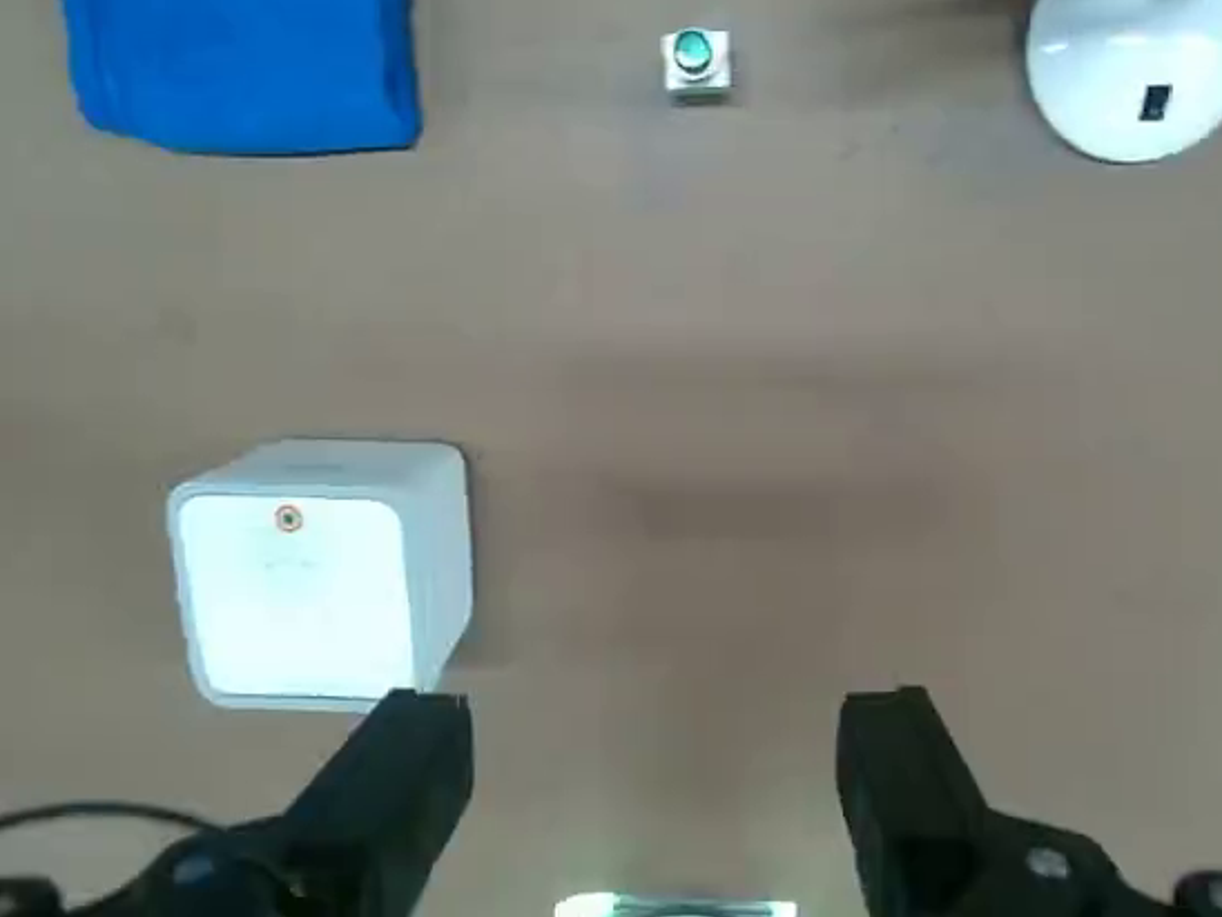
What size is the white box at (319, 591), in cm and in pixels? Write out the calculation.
Physical span ≈ 17.4 cm
Edge pixels: (319, 440), (319, 708)
Apparent span = 708 - 440 = 268 px
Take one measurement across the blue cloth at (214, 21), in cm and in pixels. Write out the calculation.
Physical span ≈ 20.3 cm
Edge pixels: (68, 21), (409, 21)
Apparent span = 409 - 68 = 341 px
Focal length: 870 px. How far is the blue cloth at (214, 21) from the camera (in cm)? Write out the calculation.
Distance = focal length × physical span / apparent span = 870 × 20.3 / 341 = 51.8 cm
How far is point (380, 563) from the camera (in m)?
0.507
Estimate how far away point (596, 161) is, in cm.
55.6
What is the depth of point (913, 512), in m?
0.611
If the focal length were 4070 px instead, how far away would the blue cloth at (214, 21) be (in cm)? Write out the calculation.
Distance = focal length × physical span / apparent span = 4070 × 20.3 / 341 = 242.3 cm
